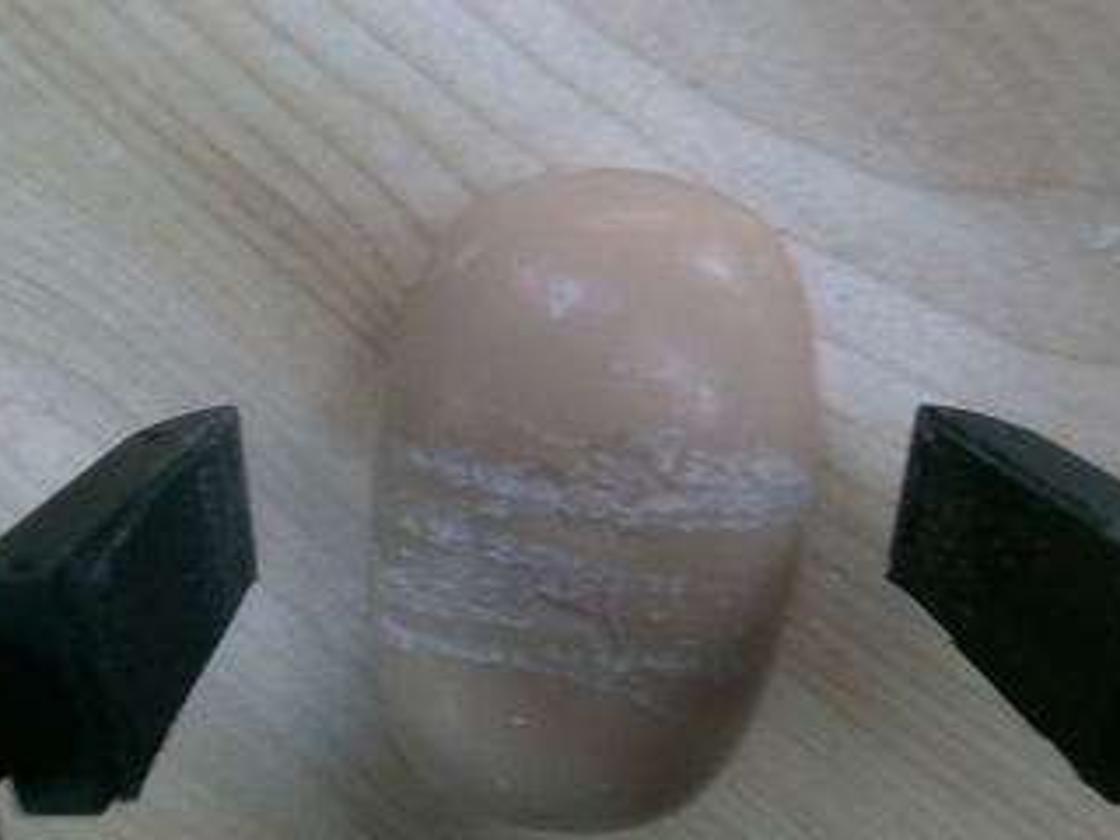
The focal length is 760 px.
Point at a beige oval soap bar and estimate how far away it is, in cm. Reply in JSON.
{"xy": [596, 446], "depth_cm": 7.5}
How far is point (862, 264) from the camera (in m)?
0.11
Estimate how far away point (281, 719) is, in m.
0.13
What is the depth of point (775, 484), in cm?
7.9
